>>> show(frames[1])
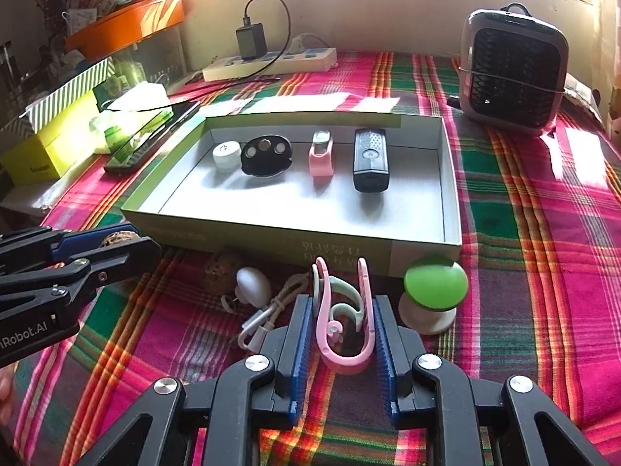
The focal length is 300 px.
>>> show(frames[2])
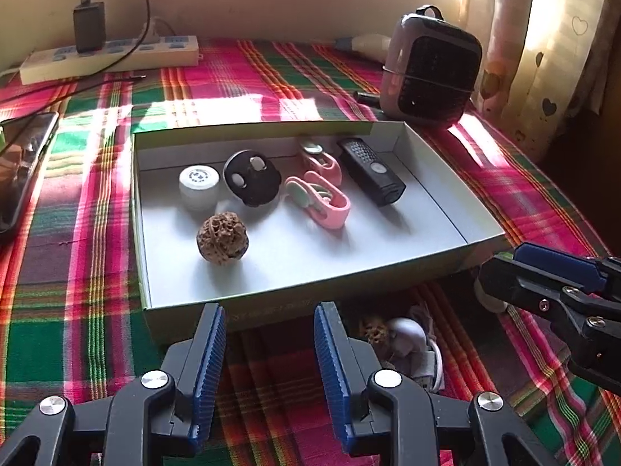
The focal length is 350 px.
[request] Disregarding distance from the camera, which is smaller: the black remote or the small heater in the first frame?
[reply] the black remote
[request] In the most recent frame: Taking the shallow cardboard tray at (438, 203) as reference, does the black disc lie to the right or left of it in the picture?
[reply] left
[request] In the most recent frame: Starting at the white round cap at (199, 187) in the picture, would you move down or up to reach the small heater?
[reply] up
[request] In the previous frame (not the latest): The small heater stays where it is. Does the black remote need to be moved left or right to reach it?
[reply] right
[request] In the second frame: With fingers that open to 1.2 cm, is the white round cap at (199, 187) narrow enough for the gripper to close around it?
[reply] no
